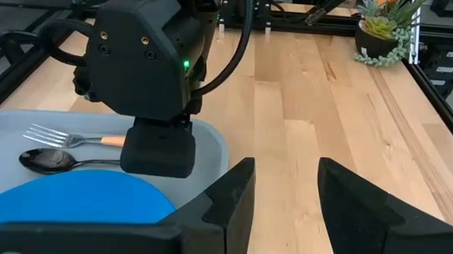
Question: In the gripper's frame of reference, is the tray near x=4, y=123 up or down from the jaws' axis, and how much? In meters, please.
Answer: 0.076 m down.

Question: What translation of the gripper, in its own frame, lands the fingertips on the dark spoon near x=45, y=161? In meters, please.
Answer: 0.275 m to the left, then 0.106 m down, then 0.207 m forward.

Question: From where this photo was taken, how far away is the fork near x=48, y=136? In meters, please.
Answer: 0.386 m.

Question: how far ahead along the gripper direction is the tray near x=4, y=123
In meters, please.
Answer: 0.258 m.

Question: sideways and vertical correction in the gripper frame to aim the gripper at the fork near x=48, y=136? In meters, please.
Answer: 0.305 m to the left, then 0.095 m down.

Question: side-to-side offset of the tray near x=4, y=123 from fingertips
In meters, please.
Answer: 0.361 m to the left.

